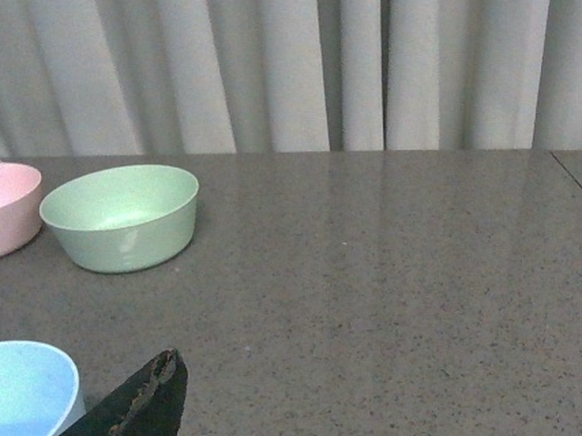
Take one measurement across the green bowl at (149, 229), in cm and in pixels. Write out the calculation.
Real size: about 11.1 cm
Edges: (42, 218), (195, 218)
Size in pixels = 195 - 42 = 153 px
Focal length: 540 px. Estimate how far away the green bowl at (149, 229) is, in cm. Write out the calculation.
Depth = focal length * real size / size in pixels = 540 * 11.1 / 153 = 39.2 cm
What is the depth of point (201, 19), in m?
0.560
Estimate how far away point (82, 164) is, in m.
0.621
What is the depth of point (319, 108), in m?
0.619
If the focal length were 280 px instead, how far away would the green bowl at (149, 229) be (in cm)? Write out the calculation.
Depth = focal length * real size / size in pixels = 280 * 11.1 / 153 = 20.3 cm
